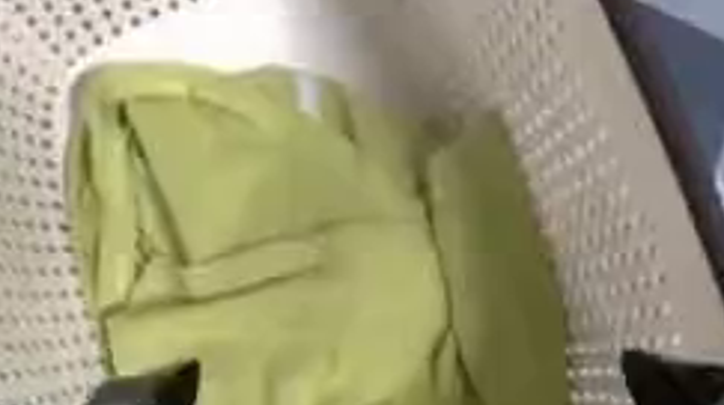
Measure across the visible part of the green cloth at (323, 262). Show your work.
True size ≈ 26.8 cm
Edge pixels: (78, 262), (552, 262)
Size in pixels = 552 - 78 = 474 px
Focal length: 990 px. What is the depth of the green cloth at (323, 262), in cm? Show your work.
Distance from the camera = focal length · true size / size in pixels = 990 · 26.8 / 474 = 56.0 cm
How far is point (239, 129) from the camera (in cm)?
57.3
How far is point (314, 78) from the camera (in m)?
0.589
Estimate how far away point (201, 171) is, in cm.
56.6
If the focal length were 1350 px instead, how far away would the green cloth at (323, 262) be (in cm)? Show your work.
Distance from the camera = focal length · true size / size in pixels = 1350 · 26.8 / 474 = 76.3 cm
